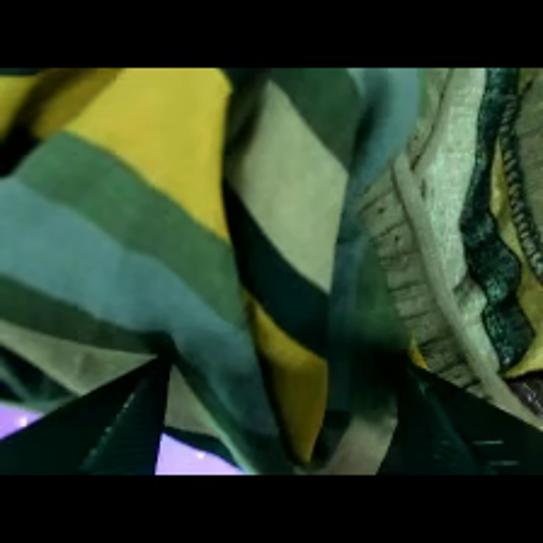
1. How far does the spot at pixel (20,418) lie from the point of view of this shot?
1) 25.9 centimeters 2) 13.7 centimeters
2
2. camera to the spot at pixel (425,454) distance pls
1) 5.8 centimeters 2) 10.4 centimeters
2
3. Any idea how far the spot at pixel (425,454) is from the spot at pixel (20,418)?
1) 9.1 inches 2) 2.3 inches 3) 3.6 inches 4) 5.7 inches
3
